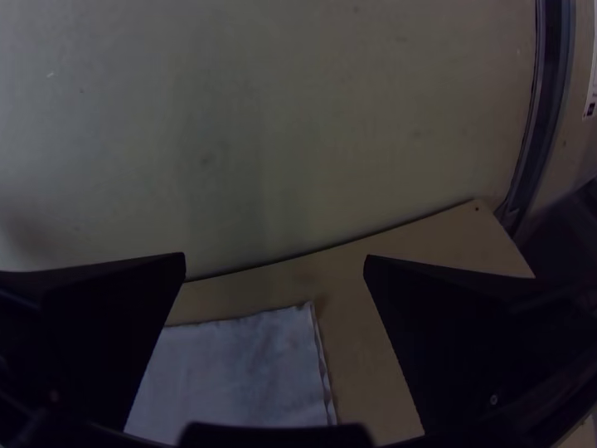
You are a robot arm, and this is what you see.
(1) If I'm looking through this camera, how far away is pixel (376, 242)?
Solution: 406 mm.
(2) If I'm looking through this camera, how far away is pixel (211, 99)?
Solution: 254 mm.
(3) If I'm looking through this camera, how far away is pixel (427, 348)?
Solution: 69 mm.
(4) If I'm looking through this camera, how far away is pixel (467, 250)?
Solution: 358 mm.
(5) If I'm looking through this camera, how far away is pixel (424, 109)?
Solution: 299 mm.
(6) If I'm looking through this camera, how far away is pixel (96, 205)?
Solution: 320 mm.
